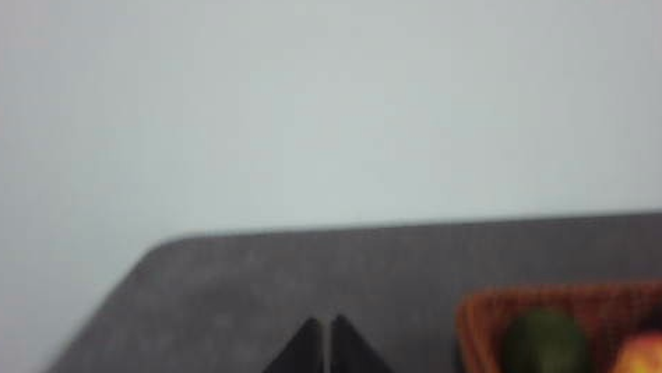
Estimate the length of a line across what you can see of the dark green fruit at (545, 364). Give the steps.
Real span ≈ 5.4 cm
Edges: (502, 364), (591, 364)
Span in pixels = 591 − 502 = 89 px
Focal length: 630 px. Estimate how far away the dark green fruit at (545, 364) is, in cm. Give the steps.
Distance = focal length × real span ÷ span in pixels = 630 × 5.4 ÷ 89 = 38.2 cm
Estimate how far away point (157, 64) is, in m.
0.71
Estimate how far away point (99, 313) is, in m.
0.62
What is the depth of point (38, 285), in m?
0.80
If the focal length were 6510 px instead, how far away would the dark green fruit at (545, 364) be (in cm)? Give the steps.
Distance = focal length × real span ÷ span in pixels = 6510 × 5.4 ÷ 89 = 395.0 cm
